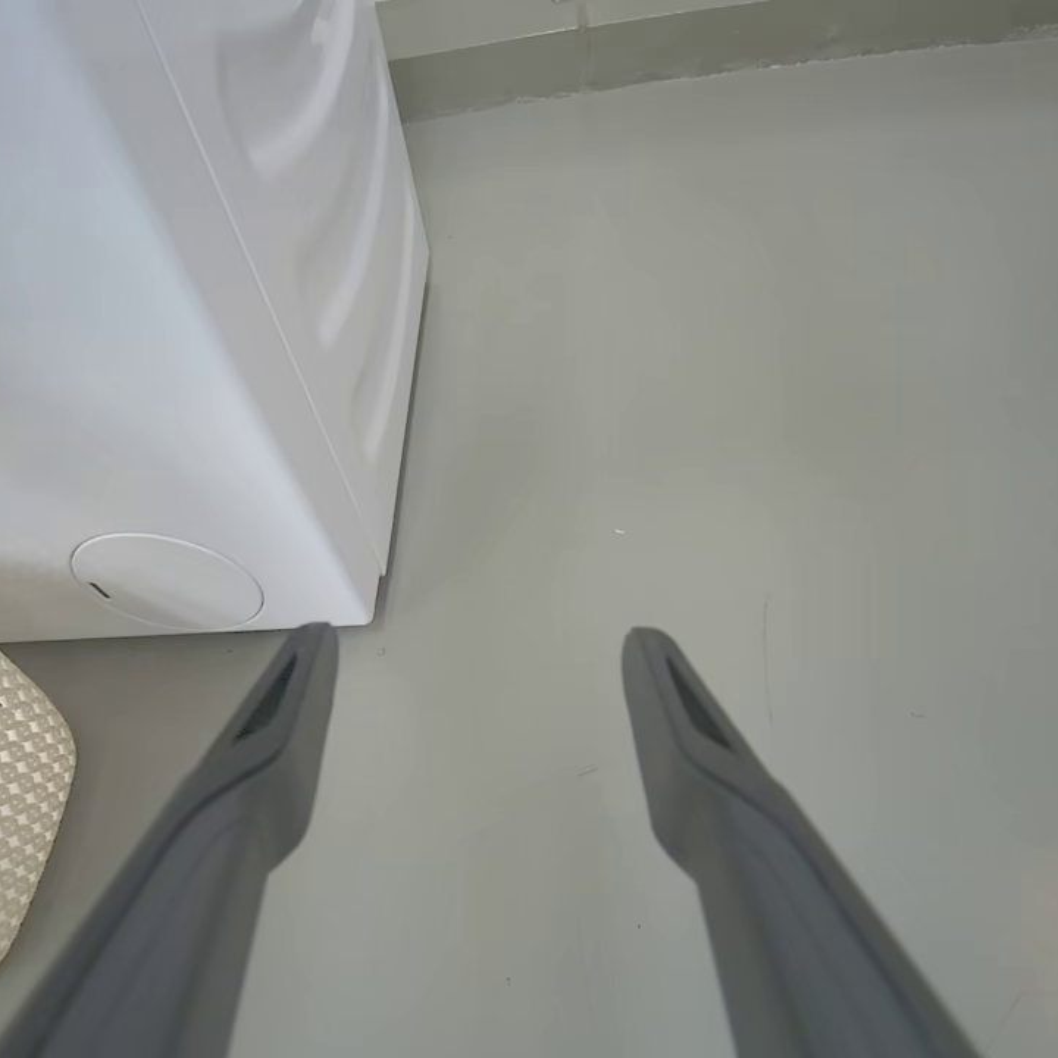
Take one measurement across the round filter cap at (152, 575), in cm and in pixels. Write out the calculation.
Physical size ≈ 10.4 cm
Edges: (77, 546), (255, 615)
Size in pixels = sqrt((255 - 77)^2 + (615 - 546)^2) = 191 px
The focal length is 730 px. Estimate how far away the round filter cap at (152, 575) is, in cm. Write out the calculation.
Depth = focal length * physical size / size in pixels = 730 * 10.4 / 191 = 39.7 cm
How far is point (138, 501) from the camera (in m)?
0.349
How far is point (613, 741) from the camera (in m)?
0.392
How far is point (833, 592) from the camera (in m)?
0.420
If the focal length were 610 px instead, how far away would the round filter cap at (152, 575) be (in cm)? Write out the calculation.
Depth = focal length * physical size / size in pixels = 610 * 10.4 / 191 = 33.2 cm
